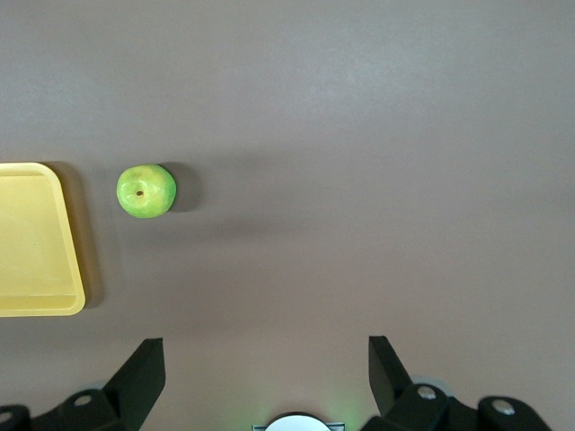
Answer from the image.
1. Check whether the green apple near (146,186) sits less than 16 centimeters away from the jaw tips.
No
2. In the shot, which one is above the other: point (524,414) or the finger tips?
The finger tips
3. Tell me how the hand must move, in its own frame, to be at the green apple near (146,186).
Left by 18.7 centimeters / up by 6.5 centimeters / forward by 33.7 centimeters
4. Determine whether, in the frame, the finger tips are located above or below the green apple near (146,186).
Below
